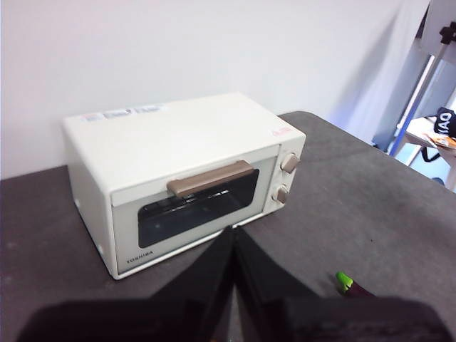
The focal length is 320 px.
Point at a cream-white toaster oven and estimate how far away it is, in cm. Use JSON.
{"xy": [167, 174], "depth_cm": 43.5}
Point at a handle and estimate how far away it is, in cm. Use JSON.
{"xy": [184, 187], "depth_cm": 43.6}
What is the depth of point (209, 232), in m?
0.583
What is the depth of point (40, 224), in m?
0.598
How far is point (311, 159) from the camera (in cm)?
91.3
